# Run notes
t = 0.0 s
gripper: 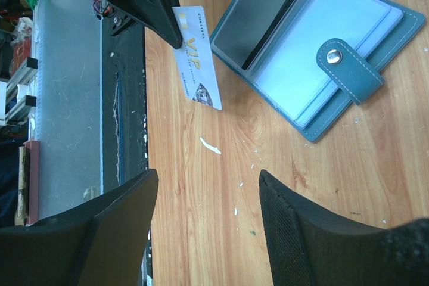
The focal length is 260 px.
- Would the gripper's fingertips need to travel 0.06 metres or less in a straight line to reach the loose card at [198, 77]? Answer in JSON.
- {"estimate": false}
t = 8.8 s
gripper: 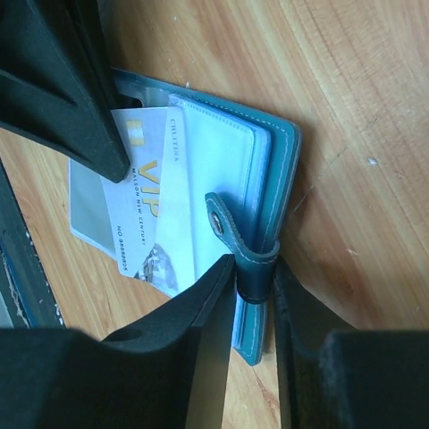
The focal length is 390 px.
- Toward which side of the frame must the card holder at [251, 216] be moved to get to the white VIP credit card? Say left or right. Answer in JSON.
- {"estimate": "left"}
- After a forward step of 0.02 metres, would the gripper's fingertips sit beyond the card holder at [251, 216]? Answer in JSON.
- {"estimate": true}
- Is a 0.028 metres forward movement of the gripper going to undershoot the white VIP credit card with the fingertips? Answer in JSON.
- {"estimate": true}
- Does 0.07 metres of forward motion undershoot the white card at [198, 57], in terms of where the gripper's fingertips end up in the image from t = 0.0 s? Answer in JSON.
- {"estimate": true}
